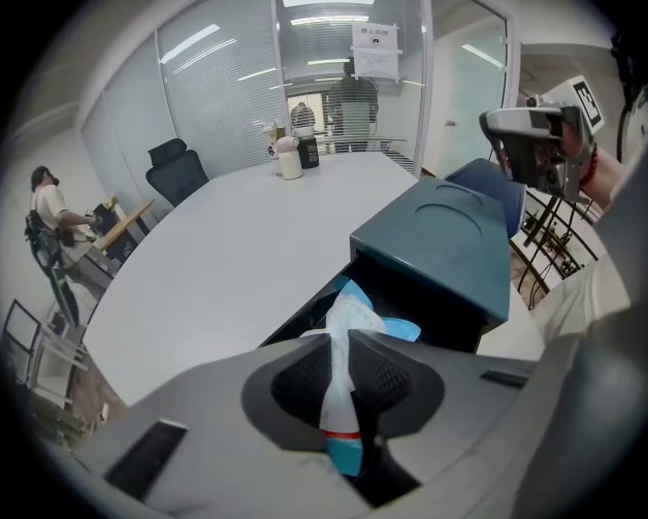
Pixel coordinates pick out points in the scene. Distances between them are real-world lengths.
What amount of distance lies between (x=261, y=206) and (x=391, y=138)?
1281 millimetres

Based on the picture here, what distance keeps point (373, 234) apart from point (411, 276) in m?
0.052

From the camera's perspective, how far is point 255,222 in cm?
32.9

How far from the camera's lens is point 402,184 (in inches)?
15.07

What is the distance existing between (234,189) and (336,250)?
528 mm

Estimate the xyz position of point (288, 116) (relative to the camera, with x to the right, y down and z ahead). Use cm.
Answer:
(-28.2, -107.0, 90.0)

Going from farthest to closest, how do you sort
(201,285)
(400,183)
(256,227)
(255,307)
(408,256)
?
(400,183) > (256,227) > (201,285) > (255,307) > (408,256)

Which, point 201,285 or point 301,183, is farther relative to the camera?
point 301,183

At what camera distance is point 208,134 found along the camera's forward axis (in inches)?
36.94

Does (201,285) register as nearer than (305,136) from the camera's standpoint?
Yes

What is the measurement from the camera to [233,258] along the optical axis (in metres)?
0.257

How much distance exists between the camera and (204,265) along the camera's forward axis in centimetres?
25.5

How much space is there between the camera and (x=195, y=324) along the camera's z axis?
0.177 meters

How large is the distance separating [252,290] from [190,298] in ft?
0.388

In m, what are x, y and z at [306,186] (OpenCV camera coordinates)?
(-0.052, -0.216, 0.432)

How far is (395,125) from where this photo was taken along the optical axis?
36.44 inches

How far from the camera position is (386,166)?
1.645 feet

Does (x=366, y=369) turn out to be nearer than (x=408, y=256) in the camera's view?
Yes

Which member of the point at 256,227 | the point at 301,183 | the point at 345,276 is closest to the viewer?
the point at 345,276

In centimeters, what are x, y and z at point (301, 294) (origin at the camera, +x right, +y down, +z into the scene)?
(-2.8, 4.4, 19.3)

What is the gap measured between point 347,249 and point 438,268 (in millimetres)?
144

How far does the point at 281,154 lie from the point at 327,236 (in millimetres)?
363

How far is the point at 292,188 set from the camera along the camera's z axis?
0.434 meters
